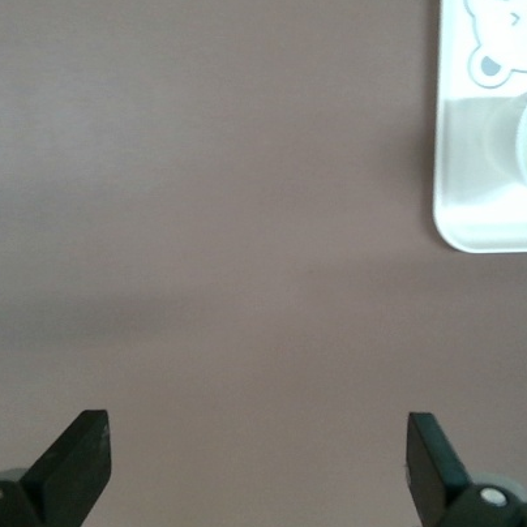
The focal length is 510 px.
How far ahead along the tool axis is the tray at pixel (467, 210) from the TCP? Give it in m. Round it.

0.21 m

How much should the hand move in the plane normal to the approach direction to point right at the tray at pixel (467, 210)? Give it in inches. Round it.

6 in right / 3 in up

